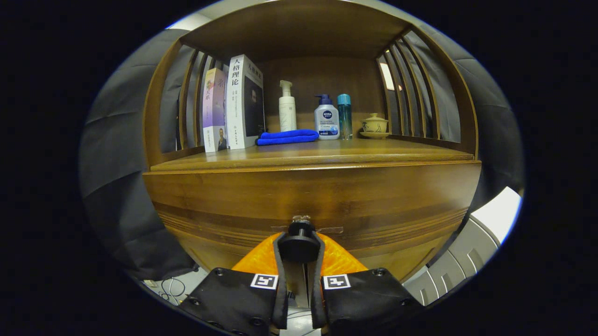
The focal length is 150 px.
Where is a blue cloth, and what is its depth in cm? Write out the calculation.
Location: (300, 136)
Edges: (257, 139), (318, 134)
Span in the image = sqrt((318 - 257)^2 + (139 - 134)^2) = 61 px
Real span: about 13.3 cm
Depth = focal length * real span / span in the image = 150 * 13.3 / 61 = 32.7 cm
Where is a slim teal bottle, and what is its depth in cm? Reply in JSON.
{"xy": [343, 99], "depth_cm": 34.4}
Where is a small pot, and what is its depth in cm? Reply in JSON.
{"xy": [374, 124], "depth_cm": 36.6}
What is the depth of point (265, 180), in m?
0.147
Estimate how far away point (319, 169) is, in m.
0.138
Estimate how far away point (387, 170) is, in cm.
13.2
